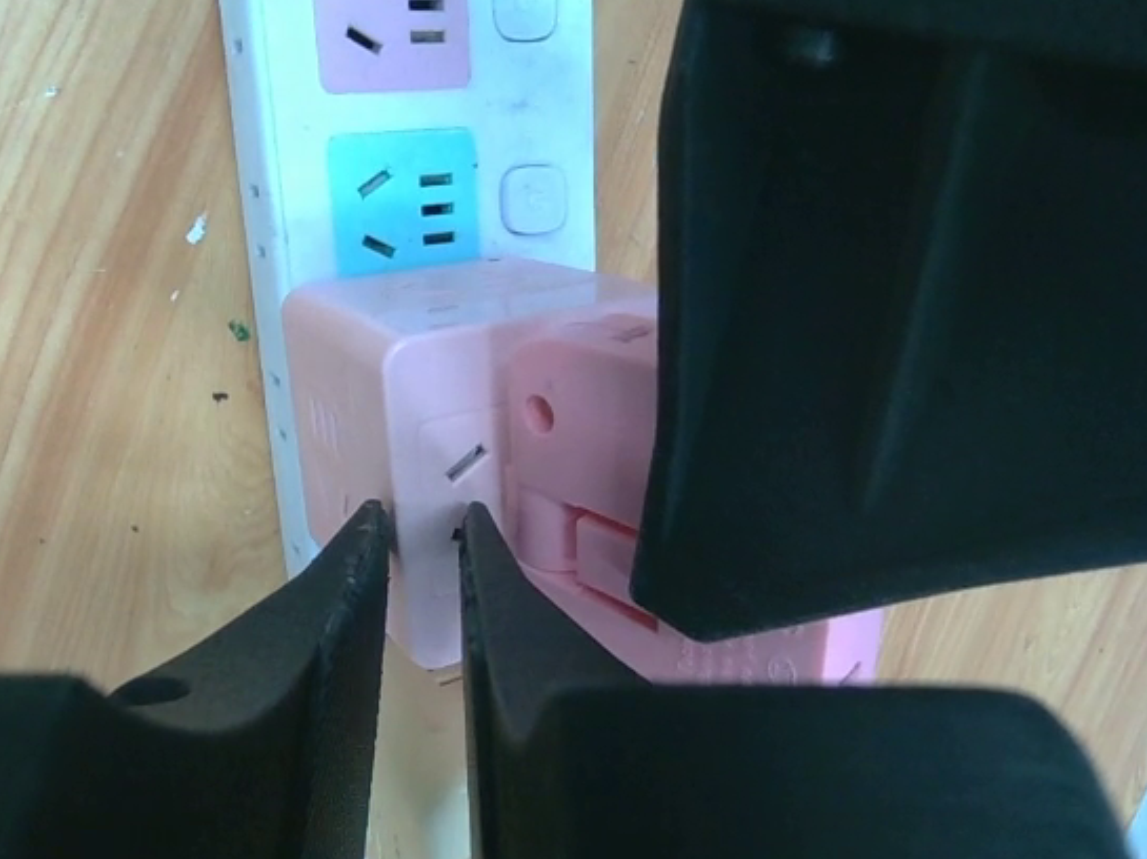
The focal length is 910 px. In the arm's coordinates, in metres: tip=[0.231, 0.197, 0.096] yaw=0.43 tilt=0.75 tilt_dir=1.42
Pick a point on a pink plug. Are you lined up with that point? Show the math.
Pink plug: pixel (588, 451)
Where the gripper would land if lowered straight down: (299, 420)
Offset right in the image ≈ 0.017 m
Offset up in the image ≈ 0.015 m (measured parallel to the ground, though from here the point appears below the landing spot)
Image right, in the arm's axes = (cos(yaw), sin(yaw)) = (cos(0.43), sin(0.43)) = (0.909, 0.417)
Image up, in the arm's axes = (-sin(yaw), cos(yaw)) = (-0.417, 0.909)
Move = offset right * image right + offset up * image up = 0.017 * (0.909, 0.417) + 0.015 * (-0.417, 0.909) = (0.009, 0.021) m
Target = tip + move = (0.231, 0.197) + (0.009, 0.021) = (0.240, 0.218) m
Length of the move = sqrt(0.009^2 + 0.021^2) = 0.023 m
Lined up (within 0.02 m)? 0.023 >= 0.02, so no
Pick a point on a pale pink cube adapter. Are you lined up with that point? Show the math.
Pale pink cube adapter: pixel (365, 377)
Where the gripper would land if lowered straight down: (299, 420)
Offset right in the image ≈ -0.006 m (measured parallel to the ground, though from here the point appears right of the landing spot)
Offset up in the image ≈ 0.023 m
Image right, in the arm's axes = (cos(yaw), sin(yaw)) = (cos(0.43), sin(0.43)) = (0.909, 0.417)
Image up, in the arm's axes = (-sin(yaw), cos(yaw)) = (-0.417, 0.909)
Move = offset right * image right + offset up * image up = -0.006 * (0.909, 0.417) + 0.023 * (-0.417, 0.909) = (-0.015, 0.018) m
Target = tip + move = (0.231, 0.197) + (-0.015, 0.018) = (0.216, 0.215) m
Length of the move = sqrt((-0.015)^2 + 0.018^2) = 0.023 m
Lined up (within 0.02 m)? 0.023 >= 0.02, so no
